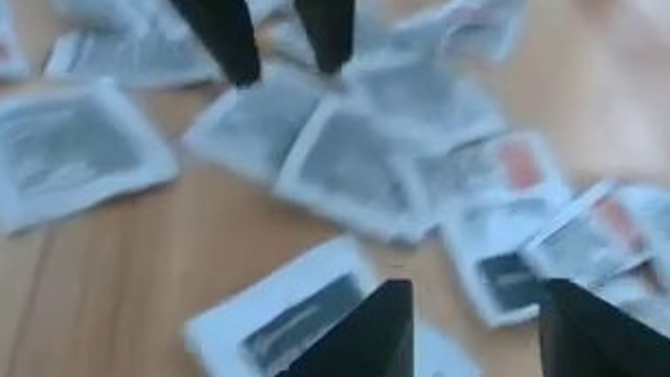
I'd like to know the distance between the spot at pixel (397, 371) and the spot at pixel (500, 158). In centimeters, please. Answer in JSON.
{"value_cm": 17.7}
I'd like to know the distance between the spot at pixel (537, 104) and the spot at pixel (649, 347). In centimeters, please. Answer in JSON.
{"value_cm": 21.6}
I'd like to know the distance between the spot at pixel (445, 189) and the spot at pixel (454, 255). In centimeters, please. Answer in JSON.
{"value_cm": 2.7}
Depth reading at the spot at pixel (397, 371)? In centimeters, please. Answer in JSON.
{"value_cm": 7.9}
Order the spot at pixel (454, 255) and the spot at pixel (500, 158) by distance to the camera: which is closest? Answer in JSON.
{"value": "spot at pixel (454, 255)"}
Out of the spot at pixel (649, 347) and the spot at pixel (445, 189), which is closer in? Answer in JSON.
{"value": "spot at pixel (649, 347)"}
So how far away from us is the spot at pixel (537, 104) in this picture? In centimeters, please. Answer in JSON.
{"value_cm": 28.1}
